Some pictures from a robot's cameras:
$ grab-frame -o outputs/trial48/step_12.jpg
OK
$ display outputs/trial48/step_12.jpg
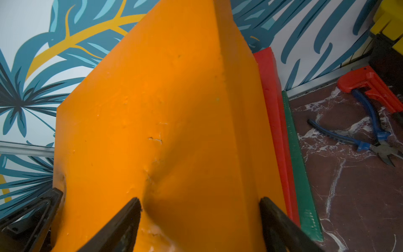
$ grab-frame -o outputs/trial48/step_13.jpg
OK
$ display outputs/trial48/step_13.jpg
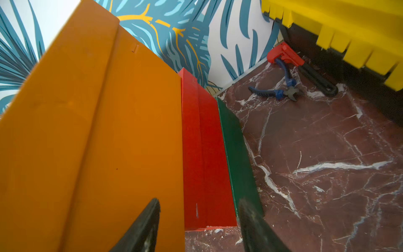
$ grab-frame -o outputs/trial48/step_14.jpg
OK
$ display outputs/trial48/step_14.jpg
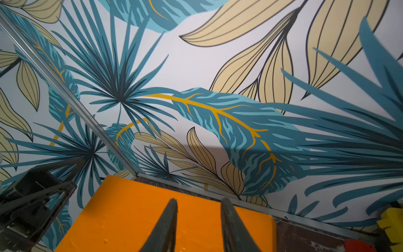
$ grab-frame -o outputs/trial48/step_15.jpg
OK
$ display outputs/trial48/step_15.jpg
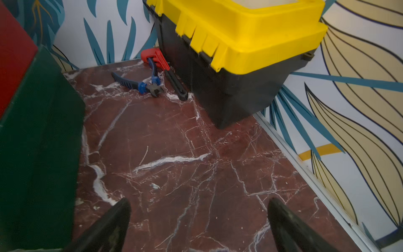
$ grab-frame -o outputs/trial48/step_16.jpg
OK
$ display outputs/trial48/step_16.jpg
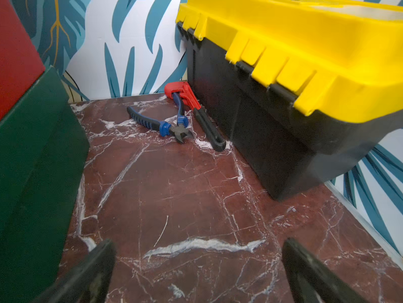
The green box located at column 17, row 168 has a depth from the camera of 13.1 centimetres.
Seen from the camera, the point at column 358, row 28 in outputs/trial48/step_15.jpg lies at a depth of 17.7 centimetres.
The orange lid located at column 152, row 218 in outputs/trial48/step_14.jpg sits 23.4 centimetres from the camera.
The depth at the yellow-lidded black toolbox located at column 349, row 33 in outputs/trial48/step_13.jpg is 17.7 centimetres.
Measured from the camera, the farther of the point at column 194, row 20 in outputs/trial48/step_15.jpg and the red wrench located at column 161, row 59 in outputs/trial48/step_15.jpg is the red wrench located at column 161, row 59 in outputs/trial48/step_15.jpg.
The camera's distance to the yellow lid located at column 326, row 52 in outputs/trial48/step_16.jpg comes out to 12.2 centimetres.
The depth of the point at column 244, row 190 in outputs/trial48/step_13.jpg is 27.6 centimetres.
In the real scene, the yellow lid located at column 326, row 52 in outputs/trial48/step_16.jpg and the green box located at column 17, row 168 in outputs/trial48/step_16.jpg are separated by 24.7 centimetres, point to point.
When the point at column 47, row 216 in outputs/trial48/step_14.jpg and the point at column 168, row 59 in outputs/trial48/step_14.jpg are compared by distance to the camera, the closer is the point at column 47, row 216 in outputs/trial48/step_14.jpg.
